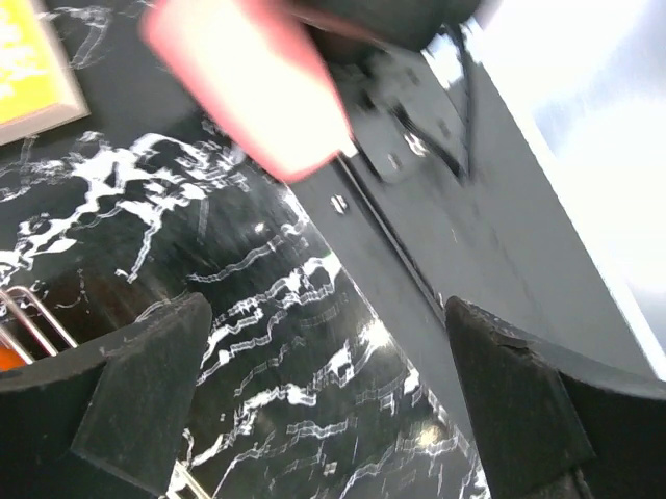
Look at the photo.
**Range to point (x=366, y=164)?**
Around 0.278 meters.

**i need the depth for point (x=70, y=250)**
Around 0.255 meters.

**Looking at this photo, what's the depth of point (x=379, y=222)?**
Around 0.287 meters.

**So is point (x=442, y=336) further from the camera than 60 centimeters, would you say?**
No.

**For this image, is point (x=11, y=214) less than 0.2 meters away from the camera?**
No.

